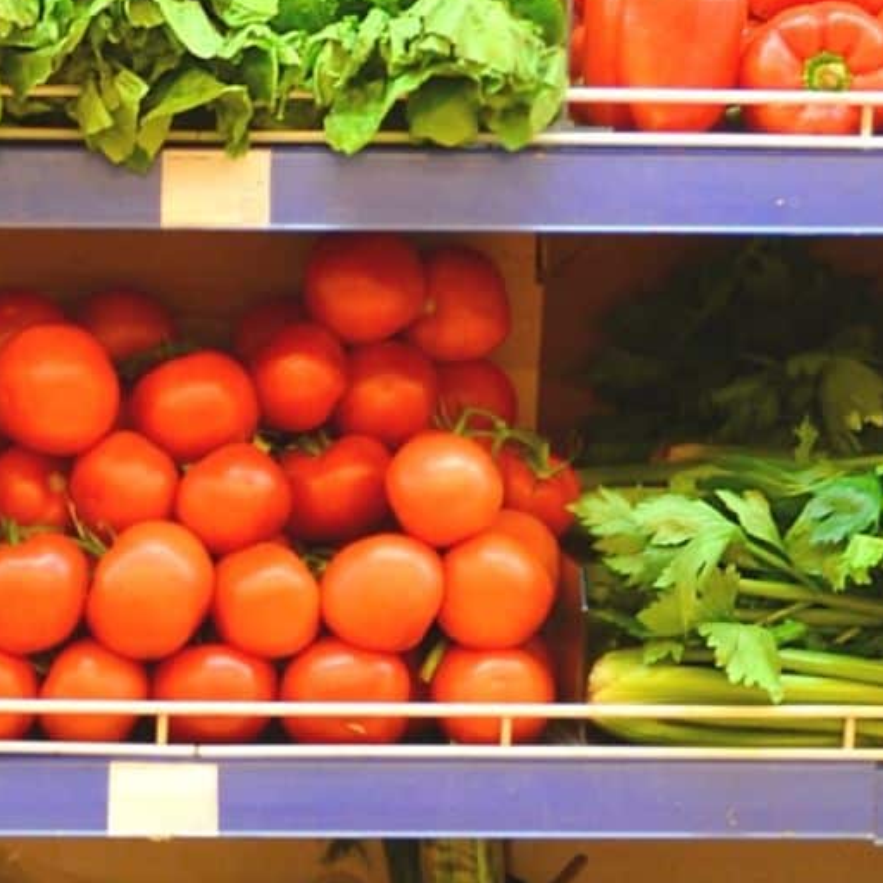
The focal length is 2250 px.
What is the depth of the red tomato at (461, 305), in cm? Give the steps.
Edges: (460, 245), (460, 365)
True size ≈ 12.1 cm
Size in pixels = 365 − 245 = 120 px
Depth = focal length × true size ÷ size in pixels = 2250 × 12.1 ÷ 120 = 226.9 cm
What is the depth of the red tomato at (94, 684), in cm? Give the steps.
Edges: (41, 689), (149, 689)
True size ≈ 10.2 cm
Size in pixels = 149 − 41 = 108 px
Depth = focal length × true size ÷ size in pixels = 2250 × 10.2 ÷ 108 = 212.5 cm
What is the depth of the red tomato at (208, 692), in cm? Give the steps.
Edges: (154, 691), (276, 691)
True size ≈ 11.5 cm
Size in pixels = 276 − 154 = 122 px
Depth = focal length × true size ÷ size in pixels = 2250 × 11.5 ÷ 122 = 212.1 cm
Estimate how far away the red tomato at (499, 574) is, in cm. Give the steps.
Edges: (503, 515), (502, 652)
True size ≈ 13.0 cm
Size in pixels = √((503 − 502)² + (652 − 515)²) = 137 px
Depth = focal length × true size ÷ size in pixels = 2250 × 13.0 ÷ 137 = 213.5 cm
